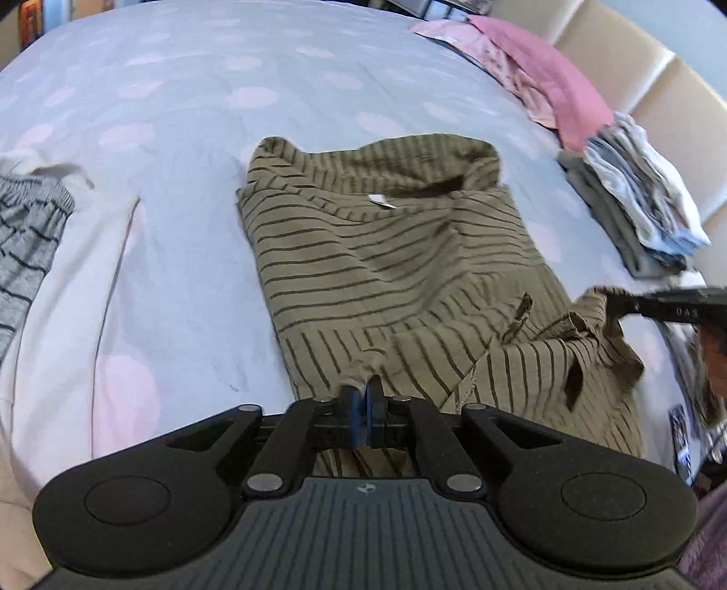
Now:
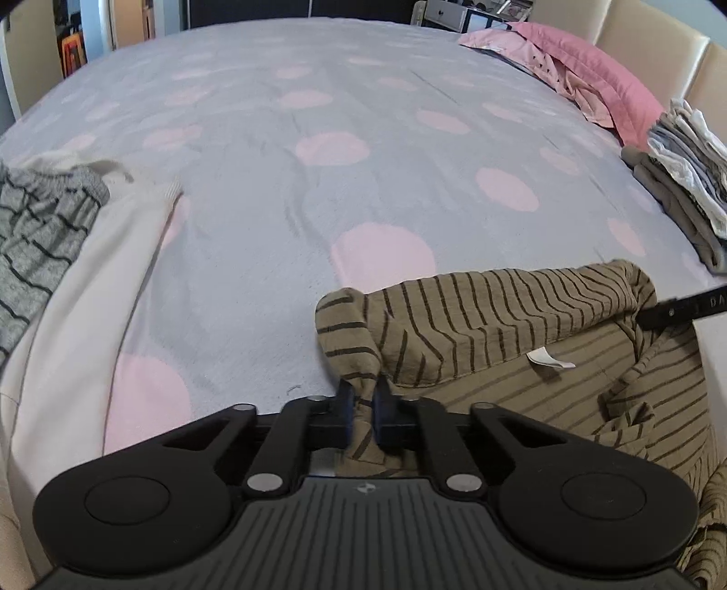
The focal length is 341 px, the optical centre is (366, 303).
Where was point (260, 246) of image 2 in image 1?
[209, 256]
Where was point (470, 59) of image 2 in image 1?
[420, 51]
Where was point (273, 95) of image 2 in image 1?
[222, 92]
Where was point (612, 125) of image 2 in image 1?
[555, 125]
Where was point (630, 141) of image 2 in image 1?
[570, 144]
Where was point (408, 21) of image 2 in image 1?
[368, 2]
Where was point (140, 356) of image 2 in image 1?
[115, 356]
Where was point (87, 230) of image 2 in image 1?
[57, 240]
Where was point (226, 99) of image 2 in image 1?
[178, 93]
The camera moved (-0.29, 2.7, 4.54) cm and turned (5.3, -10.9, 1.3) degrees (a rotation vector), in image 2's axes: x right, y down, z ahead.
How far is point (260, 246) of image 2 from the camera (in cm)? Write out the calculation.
Match in image 1: (209, 256)
Lens distortion: too large to triangulate
Depth by eye ≈ 21.7 cm
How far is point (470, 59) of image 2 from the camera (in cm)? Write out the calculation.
Match in image 1: (420, 51)
Lens distortion: too large to triangulate
Depth by eye ≈ 71.1 cm
